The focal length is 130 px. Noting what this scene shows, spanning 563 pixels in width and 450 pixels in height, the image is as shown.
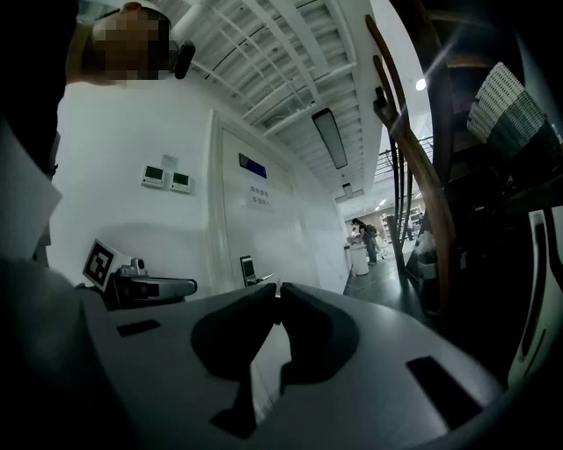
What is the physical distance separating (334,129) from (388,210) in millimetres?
4708

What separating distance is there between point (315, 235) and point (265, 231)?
0.996 metres

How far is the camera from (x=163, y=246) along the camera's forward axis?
0.364 m

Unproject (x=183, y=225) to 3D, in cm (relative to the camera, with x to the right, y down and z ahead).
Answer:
(-38.0, 1.3, 44.8)

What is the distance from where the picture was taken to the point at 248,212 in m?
0.795

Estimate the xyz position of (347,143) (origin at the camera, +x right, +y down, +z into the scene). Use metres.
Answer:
(1.141, -1.366, 1.978)

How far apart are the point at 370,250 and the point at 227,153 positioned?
14.830 ft

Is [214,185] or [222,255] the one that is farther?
[214,185]

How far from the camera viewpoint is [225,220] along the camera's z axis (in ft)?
2.093

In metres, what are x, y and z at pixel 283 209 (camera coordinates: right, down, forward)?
(0.021, -0.112, 1.180)

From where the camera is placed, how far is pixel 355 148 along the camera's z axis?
6.953 feet

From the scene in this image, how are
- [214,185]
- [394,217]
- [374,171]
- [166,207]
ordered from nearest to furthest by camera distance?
[166,207] < [214,185] < [394,217] < [374,171]

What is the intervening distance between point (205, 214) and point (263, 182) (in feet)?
1.971

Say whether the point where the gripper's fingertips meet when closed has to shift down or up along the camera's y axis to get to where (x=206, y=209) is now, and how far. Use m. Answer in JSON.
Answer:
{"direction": "up", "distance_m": 0.109}

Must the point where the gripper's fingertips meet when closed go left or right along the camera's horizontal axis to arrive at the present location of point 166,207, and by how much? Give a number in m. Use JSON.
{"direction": "left", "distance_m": 0.424}

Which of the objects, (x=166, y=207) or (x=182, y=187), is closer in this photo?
(x=166, y=207)

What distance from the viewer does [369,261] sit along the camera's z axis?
371.8 centimetres

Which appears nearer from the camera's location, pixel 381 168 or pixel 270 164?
pixel 270 164

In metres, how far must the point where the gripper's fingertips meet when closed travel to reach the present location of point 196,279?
0.476

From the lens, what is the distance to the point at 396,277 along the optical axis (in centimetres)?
213.5

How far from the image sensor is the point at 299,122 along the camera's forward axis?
1.472m

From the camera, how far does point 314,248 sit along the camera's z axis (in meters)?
1.543

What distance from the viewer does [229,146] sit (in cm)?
80.6

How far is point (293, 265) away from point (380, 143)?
226.2cm

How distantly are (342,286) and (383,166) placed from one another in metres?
3.764

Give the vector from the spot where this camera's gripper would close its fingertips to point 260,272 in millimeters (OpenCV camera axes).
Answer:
(-111, 238, 621)

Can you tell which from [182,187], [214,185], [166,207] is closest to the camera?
[166,207]
